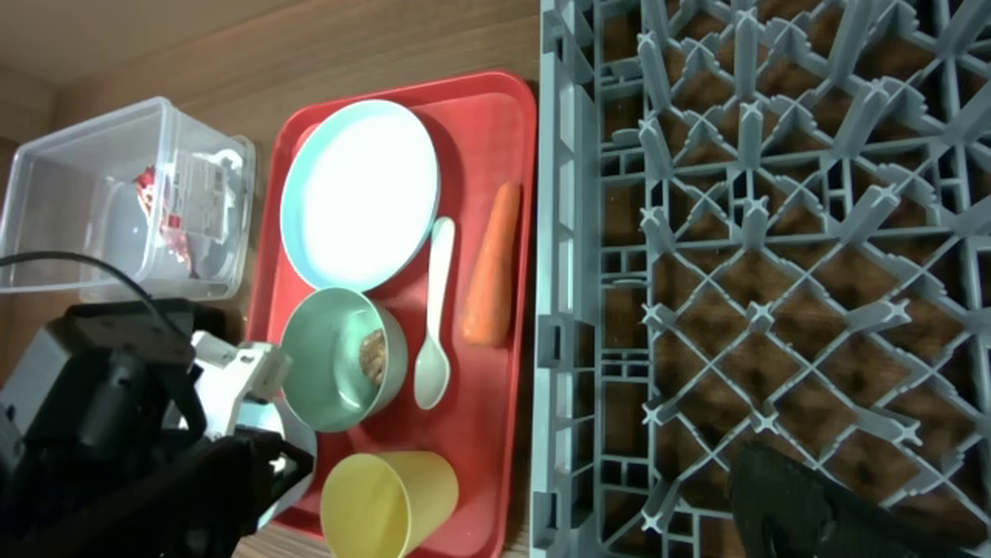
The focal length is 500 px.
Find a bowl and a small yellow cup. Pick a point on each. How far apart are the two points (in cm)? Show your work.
Bowl: pixel (335, 396), depth ≈ 44.4 cm
Small yellow cup: pixel (373, 487), depth ≈ 36.0 cm
Difference in the image plane ≈ 7.1 cm
Depth difference = 44.4 − 36.0 = 8.4 cm
Distance = √(difference in the image plane² + depth difference²) = √(7.1² + 8.4²) = 11.0 cm
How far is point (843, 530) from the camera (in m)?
0.066
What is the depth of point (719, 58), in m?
0.344
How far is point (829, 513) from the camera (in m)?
0.069
